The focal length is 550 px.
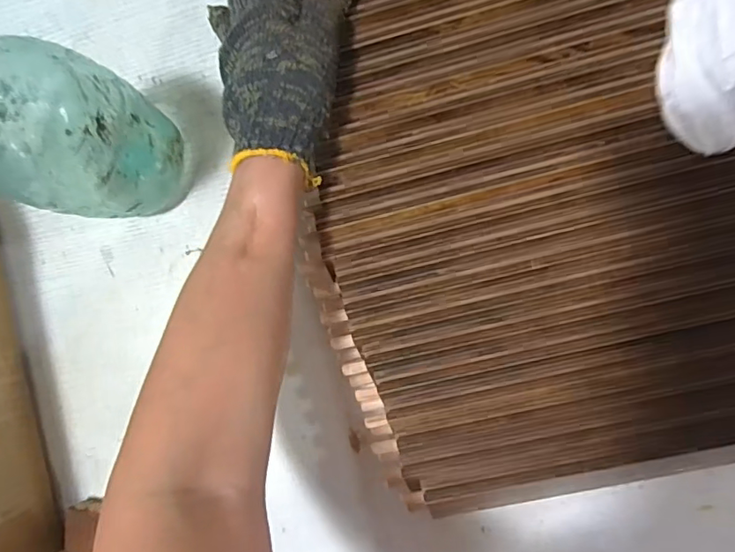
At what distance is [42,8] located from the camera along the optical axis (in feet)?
1.365

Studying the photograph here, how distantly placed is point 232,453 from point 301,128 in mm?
177

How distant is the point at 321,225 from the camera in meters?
0.351

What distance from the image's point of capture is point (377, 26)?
348mm

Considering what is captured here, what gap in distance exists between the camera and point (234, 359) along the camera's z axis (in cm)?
26.8

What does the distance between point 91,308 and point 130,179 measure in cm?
12.7

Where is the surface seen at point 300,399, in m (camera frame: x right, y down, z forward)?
(-0.050, 0.091, 0.403)

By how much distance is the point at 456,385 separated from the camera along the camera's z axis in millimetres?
347

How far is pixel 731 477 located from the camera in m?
0.377

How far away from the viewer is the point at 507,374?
34.3 centimetres

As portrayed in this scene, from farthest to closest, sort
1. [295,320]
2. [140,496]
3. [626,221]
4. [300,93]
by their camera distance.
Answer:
1. [295,320]
2. [626,221]
3. [300,93]
4. [140,496]

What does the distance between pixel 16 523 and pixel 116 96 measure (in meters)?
0.303

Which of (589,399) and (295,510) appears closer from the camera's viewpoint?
(589,399)

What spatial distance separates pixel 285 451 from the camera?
0.405m

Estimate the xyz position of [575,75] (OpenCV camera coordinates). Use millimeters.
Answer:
(125, -121, 338)

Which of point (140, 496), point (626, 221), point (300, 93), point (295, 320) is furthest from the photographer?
point (295, 320)

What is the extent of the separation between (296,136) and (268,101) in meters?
0.024

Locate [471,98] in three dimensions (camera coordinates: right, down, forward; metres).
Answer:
(0.064, -0.110, 0.345)

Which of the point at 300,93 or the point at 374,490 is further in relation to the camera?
the point at 374,490

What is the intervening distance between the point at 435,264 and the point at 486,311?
1.68 inches

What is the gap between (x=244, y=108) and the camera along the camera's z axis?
0.315 metres

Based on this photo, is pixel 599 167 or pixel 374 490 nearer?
pixel 599 167

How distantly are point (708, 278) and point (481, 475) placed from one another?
181 mm
